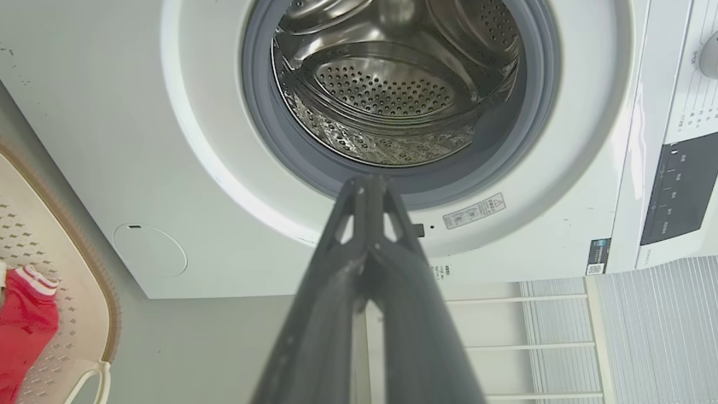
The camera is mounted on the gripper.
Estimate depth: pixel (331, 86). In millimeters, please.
865
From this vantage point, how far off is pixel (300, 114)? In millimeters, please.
539
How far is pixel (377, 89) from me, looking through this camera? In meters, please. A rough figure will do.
0.86
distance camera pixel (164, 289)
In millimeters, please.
688
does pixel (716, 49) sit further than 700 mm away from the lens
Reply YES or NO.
NO
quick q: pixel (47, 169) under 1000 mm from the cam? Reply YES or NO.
YES
